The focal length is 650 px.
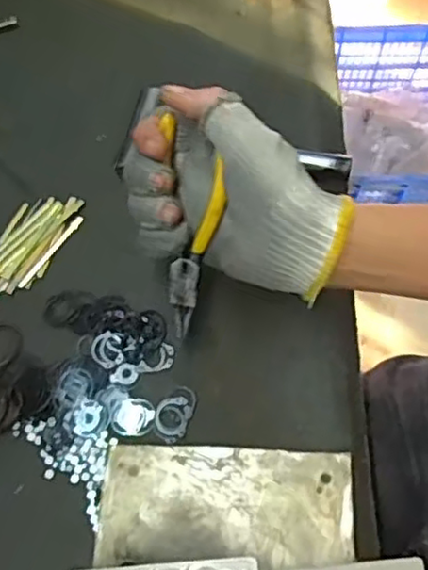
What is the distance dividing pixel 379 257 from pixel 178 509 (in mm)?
191

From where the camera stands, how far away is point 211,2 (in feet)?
1.92

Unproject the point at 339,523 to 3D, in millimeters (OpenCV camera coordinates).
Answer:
(73, 134, 396)

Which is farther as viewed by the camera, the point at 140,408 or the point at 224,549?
the point at 140,408

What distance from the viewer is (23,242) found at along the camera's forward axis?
50.0 centimetres

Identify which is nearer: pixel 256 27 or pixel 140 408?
pixel 140 408

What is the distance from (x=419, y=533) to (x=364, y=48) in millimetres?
965

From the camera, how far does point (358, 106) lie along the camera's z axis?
1333 mm

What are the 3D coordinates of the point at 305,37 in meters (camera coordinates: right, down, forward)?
(0.083, -0.223, 0.559)

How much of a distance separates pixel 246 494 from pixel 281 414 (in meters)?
0.06

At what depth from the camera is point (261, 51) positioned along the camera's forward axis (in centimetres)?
55.7

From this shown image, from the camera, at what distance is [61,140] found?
1.769ft

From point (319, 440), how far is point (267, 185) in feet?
0.58

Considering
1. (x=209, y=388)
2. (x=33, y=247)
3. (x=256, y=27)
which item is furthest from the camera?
(x=256, y=27)

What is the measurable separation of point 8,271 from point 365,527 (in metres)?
0.30

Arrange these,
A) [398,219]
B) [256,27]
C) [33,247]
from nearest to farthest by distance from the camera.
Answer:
[398,219], [33,247], [256,27]

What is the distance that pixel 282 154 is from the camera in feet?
1.21

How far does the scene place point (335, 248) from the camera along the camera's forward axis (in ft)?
1.22

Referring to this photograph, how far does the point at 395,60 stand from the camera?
1.25 m

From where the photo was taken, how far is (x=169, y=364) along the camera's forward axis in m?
0.46

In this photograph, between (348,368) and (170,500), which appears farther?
(348,368)

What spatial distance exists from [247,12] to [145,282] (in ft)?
0.91

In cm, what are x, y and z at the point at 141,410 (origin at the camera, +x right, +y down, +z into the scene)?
(-4.7, 8.1, 45.1)
